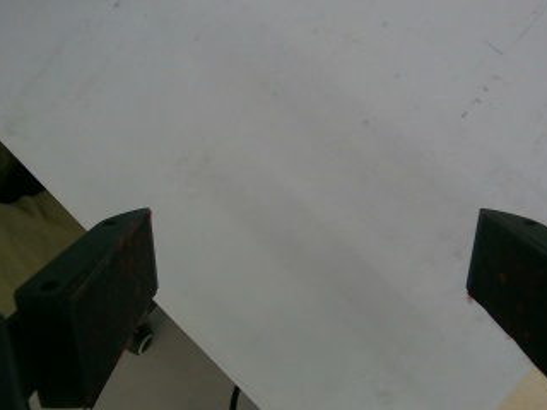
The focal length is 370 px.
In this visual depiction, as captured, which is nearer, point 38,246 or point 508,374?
point 508,374

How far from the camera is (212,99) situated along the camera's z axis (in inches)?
8.72

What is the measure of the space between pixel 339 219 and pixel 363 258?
0.081 feet

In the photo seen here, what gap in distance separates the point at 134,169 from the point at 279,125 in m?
0.090

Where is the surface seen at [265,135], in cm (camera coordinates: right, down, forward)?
(-0.4, -4.0, 21.5)

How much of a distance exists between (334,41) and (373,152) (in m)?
0.071

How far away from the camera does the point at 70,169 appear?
0.736ft

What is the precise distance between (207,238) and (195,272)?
2.0 centimetres

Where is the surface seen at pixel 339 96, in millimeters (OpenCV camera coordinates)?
(38, -63, 214)

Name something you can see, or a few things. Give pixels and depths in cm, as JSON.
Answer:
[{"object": "white sheet", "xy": [325, 128], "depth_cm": 21.2}]

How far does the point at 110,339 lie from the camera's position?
0.075 meters

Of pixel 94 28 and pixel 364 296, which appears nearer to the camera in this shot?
pixel 364 296

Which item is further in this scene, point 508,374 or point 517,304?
point 508,374

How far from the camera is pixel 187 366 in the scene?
69.7 cm

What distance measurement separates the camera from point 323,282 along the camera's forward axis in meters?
0.200

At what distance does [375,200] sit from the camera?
204 mm

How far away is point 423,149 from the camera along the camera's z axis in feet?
0.672

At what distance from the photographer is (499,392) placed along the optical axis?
18.4 cm
